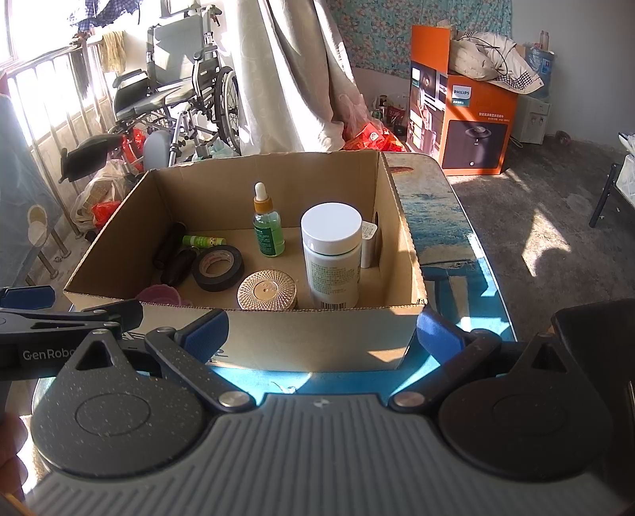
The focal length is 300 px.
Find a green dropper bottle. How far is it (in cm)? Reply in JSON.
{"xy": [268, 224], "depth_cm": 34.5}
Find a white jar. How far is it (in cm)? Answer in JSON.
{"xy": [331, 226], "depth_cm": 24.8}
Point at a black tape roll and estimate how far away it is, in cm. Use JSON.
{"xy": [210, 282], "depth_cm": 33.4}
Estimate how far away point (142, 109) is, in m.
1.10
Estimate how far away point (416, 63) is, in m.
1.31
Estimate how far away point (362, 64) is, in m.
1.66
